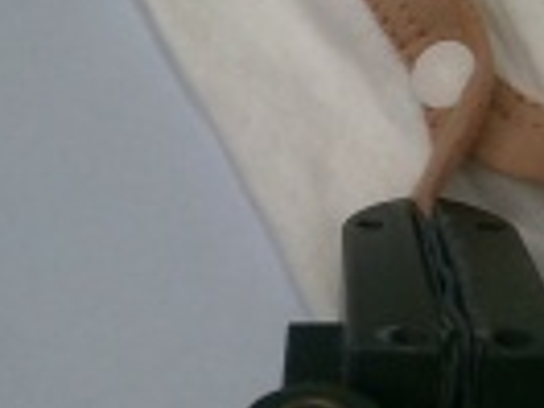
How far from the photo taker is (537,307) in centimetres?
7.7

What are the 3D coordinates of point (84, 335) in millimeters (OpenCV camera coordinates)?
(-25, 18, 123)

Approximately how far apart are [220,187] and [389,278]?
4.7 centimetres

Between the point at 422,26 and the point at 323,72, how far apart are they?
0.015 meters

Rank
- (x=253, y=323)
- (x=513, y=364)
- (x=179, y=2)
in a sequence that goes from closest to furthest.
(x=513, y=364)
(x=253, y=323)
(x=179, y=2)

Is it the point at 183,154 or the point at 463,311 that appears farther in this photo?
the point at 183,154

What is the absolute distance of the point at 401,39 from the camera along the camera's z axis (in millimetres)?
123

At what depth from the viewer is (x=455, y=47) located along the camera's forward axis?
4.69 inches

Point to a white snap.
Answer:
(443,76)

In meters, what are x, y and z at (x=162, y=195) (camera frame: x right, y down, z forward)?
(-0.015, -0.001, 0.127)

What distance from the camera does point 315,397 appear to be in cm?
7.1

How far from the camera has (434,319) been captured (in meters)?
0.077

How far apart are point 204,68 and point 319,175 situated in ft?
0.084

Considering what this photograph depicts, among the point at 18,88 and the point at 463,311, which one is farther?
the point at 18,88

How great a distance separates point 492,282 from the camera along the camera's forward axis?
8.1 centimetres

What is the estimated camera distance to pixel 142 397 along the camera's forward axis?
118 mm

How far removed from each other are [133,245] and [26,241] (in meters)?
0.017

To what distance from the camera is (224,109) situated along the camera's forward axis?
129 mm
